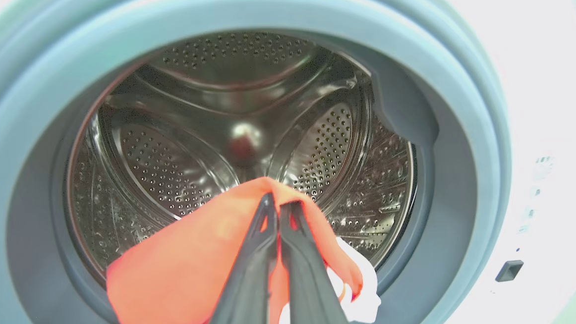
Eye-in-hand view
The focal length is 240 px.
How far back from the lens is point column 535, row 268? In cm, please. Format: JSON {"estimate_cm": 17.8}
